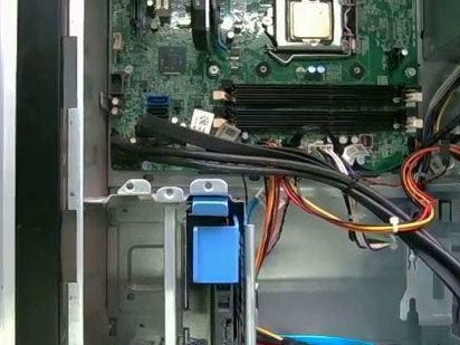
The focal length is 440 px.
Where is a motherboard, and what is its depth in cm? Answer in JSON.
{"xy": [264, 25], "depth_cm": 34.7}
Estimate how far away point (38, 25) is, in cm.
18.6
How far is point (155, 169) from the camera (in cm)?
34.4
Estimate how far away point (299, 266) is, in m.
0.36
